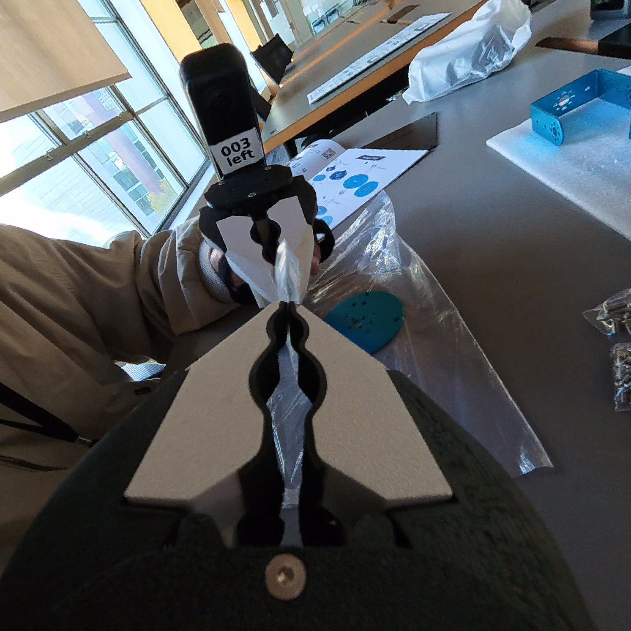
Q: Give the depth of the point at column 363, row 125 relative to the camera. Answer in mm. Tell me briefly.
A: Maybe 714 mm.
Q: Estimate depth: the point at column 447, row 274. Answer in mm. Tell me briefly.
A: Looks like 295 mm.
Q: What's the z-distance of the point at column 491, row 158 from the camera? Answer in mm. Tell me briefly.
A: About 392 mm from the camera.
Q: Identify the one closer to the camera: the point at column 235, row 517 or the point at column 10, row 154. Tell me briefly.
A: Closer: the point at column 235, row 517
